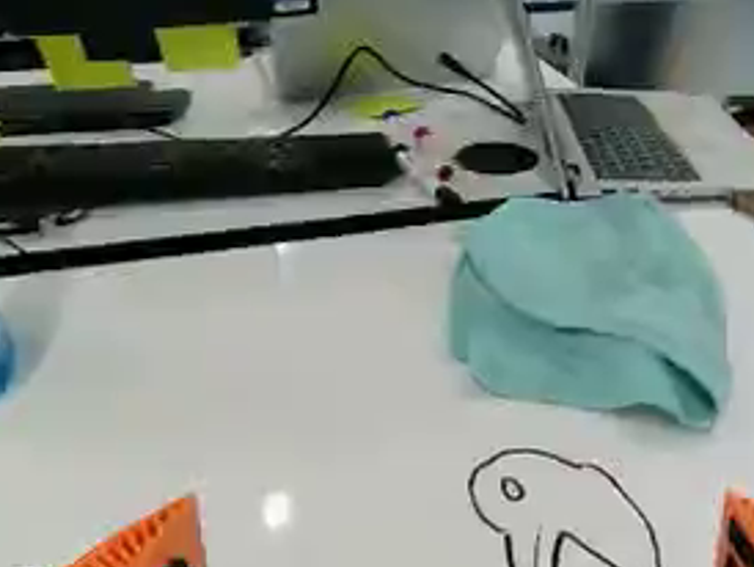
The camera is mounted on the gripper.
Suppose the arm on whichever side of the frame is closer handles the black line drawing. Is that the right-side arm? -> yes
Is a small leftward camera yaw a good way to centre the black line drawing? -> no
